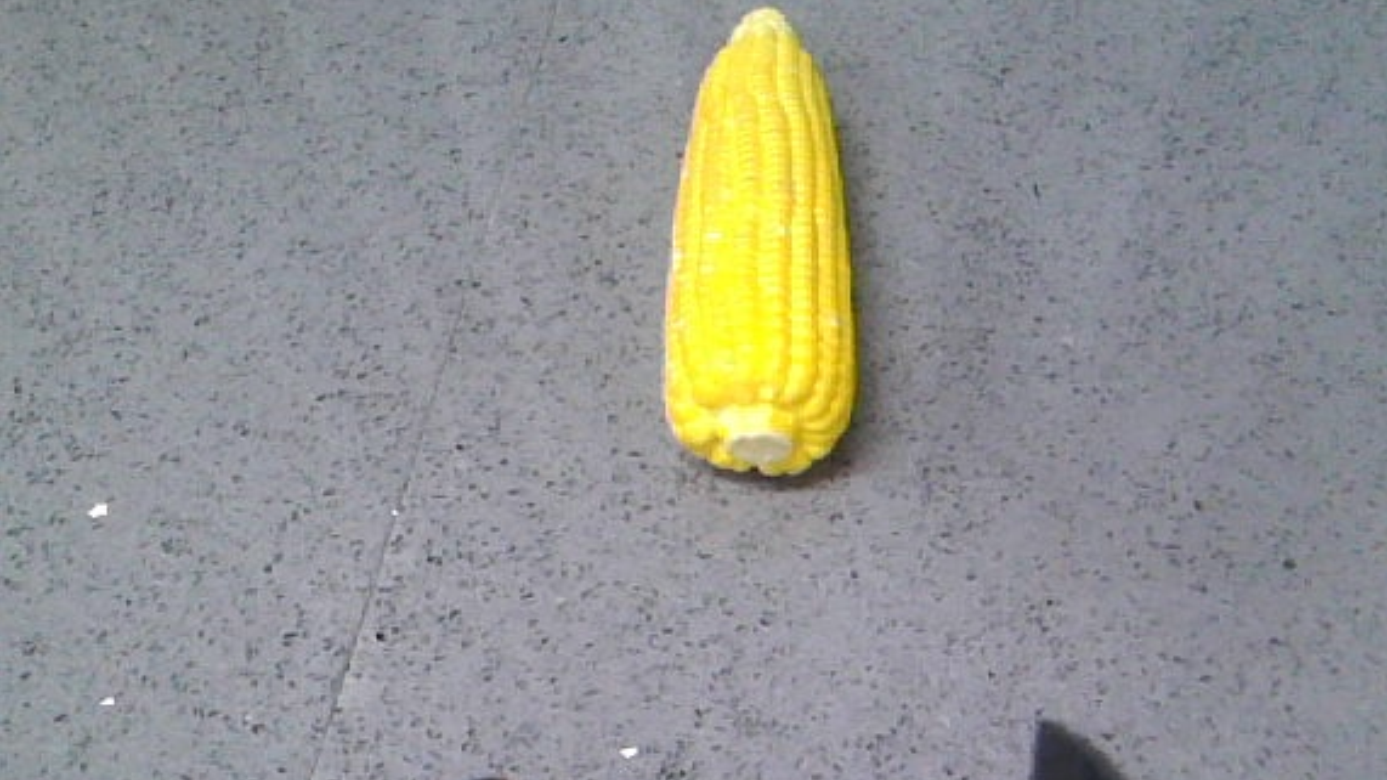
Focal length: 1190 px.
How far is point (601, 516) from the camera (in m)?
0.324
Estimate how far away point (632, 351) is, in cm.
35.7
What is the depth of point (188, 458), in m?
0.333
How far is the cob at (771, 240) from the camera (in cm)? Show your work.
Actual size ≈ 4.8 cm
Opposite edges: (674, 240), (846, 240)
Size in the image = 846 − 674 = 172 px
Distance = focal length × actual size / size in the image = 1190 × 4.8 / 172 = 33.2 cm
